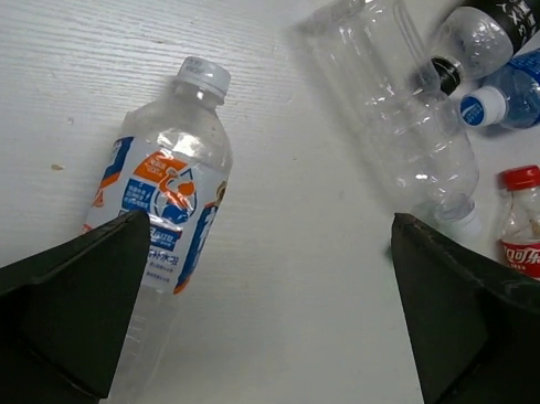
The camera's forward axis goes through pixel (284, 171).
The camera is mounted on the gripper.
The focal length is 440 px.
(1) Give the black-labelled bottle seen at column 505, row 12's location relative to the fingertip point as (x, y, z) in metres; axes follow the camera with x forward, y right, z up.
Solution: [0.178, 0.174, 0.138]
